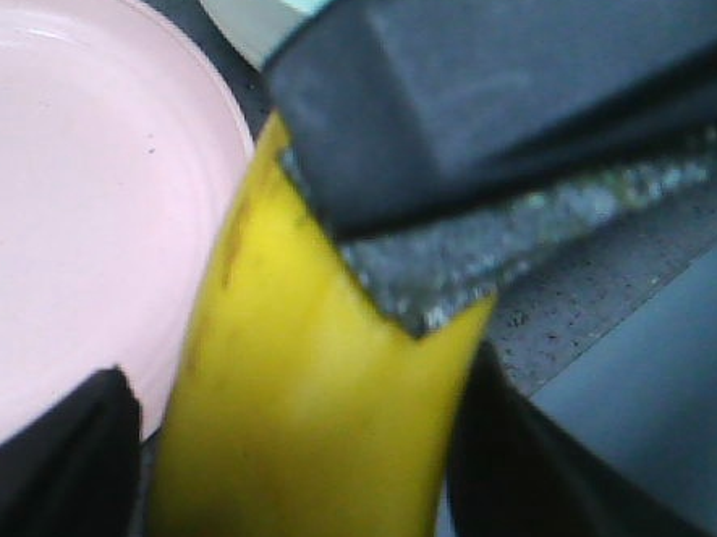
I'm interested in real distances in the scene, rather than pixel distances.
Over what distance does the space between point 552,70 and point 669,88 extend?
11mm

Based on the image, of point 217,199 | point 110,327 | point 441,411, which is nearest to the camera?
point 441,411

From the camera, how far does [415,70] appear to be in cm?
8.4

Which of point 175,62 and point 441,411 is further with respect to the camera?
point 175,62

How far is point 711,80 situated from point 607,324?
212mm

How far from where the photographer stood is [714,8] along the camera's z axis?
7.5 centimetres

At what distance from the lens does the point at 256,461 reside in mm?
97

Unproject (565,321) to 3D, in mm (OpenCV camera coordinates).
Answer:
(71, 18, 277)

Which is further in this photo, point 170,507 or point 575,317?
point 575,317

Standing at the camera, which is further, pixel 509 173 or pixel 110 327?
pixel 110 327

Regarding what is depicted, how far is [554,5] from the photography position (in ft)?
0.26

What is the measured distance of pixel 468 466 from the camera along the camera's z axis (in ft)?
0.39

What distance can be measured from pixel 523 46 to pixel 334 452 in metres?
0.05

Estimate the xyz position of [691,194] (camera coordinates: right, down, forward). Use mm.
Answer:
(125, -28, 309)

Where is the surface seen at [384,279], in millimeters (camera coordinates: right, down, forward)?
(3, 1, 93)

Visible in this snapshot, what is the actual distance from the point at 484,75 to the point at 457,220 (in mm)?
17

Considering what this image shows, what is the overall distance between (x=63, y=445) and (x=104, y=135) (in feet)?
0.67

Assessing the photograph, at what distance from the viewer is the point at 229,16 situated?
22.6cm

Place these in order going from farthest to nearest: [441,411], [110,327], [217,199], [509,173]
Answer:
[217,199] → [110,327] → [441,411] → [509,173]

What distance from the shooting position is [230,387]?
0.10m

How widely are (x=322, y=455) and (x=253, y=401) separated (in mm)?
11

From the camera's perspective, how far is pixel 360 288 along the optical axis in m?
0.09

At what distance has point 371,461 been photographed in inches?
3.89
